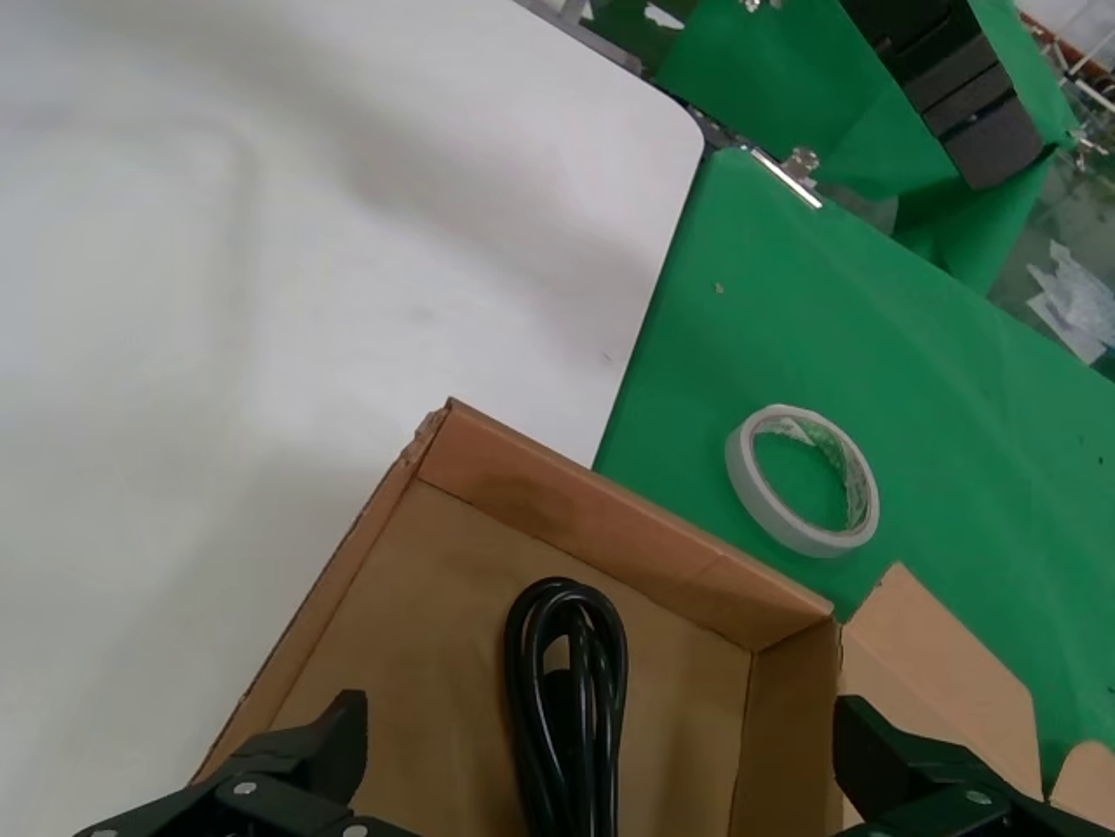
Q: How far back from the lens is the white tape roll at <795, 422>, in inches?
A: 16.0in
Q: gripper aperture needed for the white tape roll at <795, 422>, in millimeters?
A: 90mm
